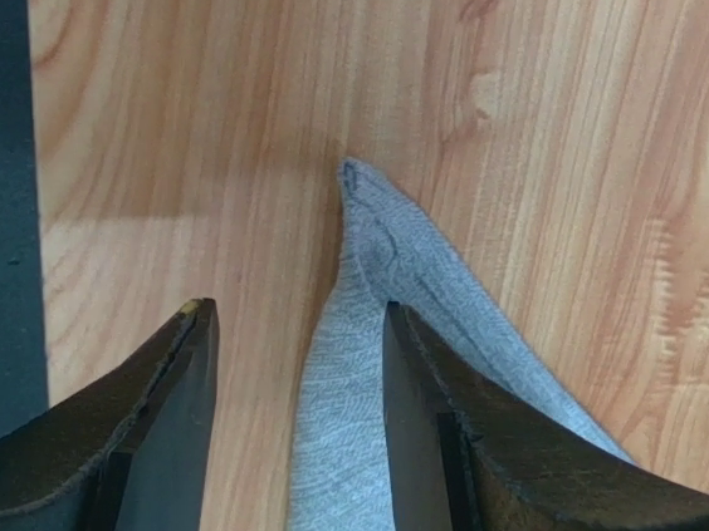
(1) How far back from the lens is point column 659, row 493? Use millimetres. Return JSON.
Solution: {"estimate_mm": 69}
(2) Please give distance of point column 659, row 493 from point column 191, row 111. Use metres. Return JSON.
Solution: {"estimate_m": 0.116}
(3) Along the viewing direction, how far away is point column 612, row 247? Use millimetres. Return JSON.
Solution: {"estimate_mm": 208}
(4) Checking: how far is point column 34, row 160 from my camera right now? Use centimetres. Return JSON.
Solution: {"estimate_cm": 15.7}
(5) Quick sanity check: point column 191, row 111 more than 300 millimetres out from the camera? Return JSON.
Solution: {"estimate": false}
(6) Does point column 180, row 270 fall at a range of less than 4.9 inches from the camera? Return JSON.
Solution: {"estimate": false}
